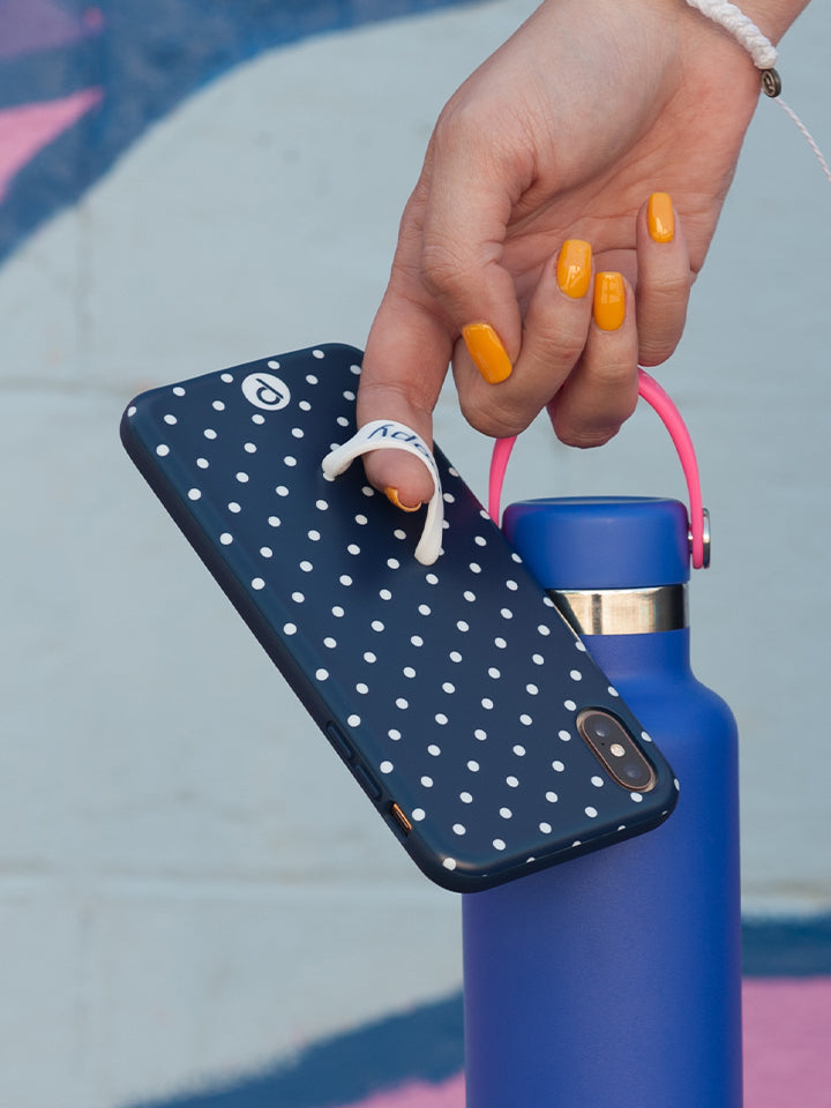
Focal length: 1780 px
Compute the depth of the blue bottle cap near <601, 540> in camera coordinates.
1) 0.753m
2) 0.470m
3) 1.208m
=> 2
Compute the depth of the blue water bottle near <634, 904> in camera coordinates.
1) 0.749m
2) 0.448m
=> 2
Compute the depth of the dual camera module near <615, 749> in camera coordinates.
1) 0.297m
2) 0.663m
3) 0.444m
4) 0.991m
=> 3
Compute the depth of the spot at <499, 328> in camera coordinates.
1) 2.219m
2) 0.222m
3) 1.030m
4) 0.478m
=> 4
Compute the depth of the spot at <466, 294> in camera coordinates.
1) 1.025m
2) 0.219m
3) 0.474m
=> 3
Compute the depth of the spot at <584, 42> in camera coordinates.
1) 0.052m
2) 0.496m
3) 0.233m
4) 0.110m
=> 2
